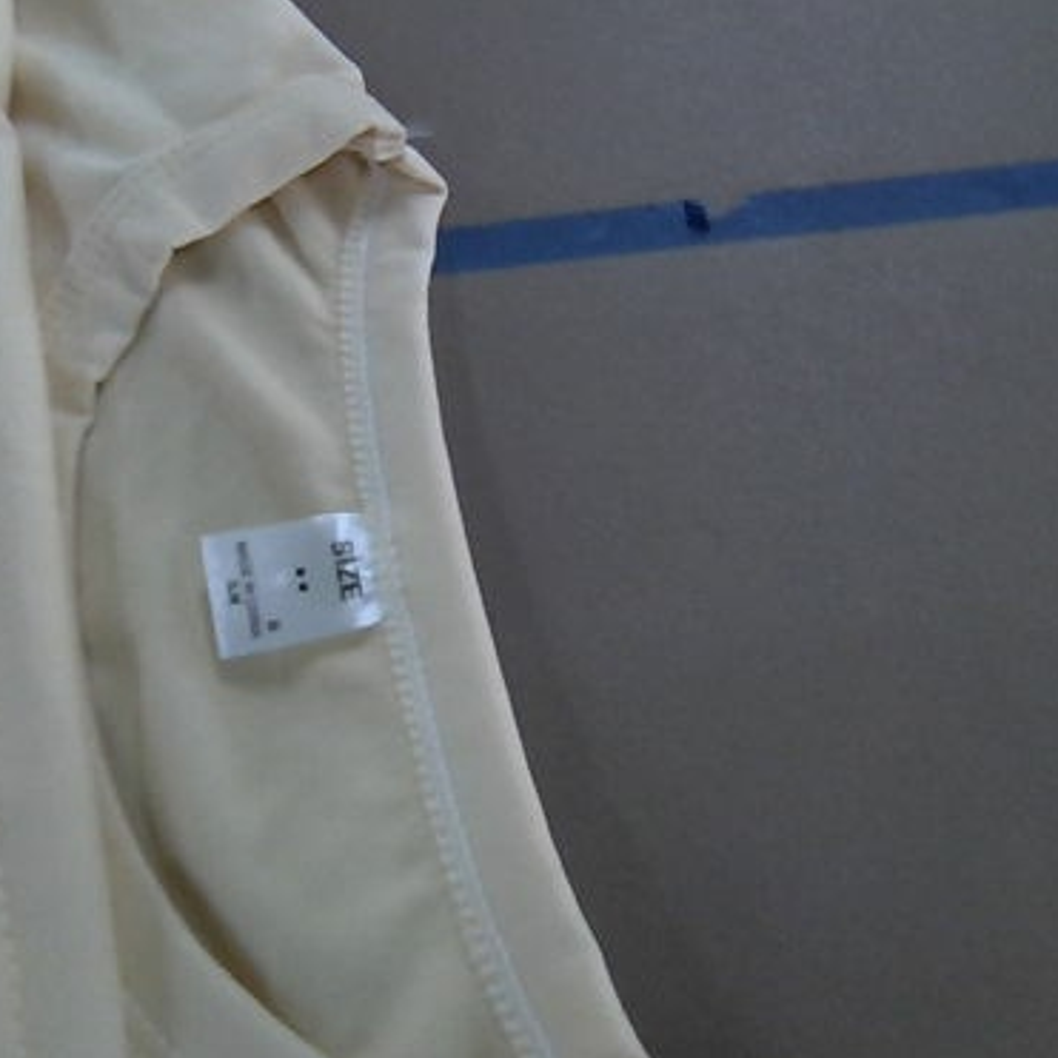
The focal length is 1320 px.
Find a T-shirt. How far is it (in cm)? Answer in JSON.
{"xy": [61, 831], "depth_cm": 18.0}
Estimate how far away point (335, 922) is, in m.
0.184
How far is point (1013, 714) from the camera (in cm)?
20.4
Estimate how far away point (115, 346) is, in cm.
22.0
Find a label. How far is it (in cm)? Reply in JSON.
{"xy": [289, 583], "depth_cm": 20.3}
